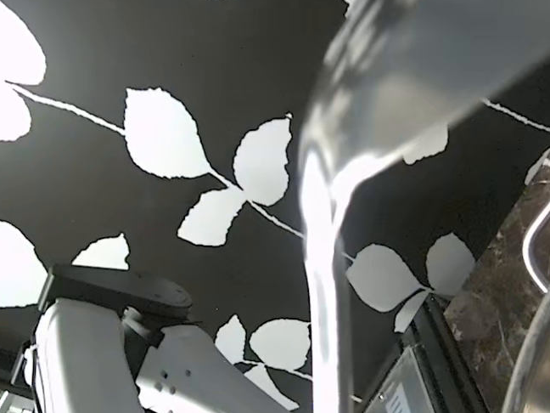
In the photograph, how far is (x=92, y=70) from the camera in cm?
58.1

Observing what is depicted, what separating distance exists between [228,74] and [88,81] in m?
0.14

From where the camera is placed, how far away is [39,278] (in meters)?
0.66

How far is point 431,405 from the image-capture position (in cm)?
56.0

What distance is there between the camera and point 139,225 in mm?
637

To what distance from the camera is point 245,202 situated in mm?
627

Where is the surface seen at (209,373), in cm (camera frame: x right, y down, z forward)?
(-5.1, 12.6, 45.7)

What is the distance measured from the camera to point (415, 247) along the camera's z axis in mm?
645

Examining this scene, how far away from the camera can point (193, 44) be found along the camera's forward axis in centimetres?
57.2

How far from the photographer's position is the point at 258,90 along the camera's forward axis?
0.59 m

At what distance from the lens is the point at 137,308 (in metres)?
0.48

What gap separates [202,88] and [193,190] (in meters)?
0.10

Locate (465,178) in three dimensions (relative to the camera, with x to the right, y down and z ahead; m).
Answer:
(0.211, -0.028, 0.615)

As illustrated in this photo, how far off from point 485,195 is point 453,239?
0.06 metres

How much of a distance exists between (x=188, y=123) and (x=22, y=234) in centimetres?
21.7

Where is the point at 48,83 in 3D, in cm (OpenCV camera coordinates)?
(-21.5, -10.7, 58.7)

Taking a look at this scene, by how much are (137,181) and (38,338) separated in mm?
223
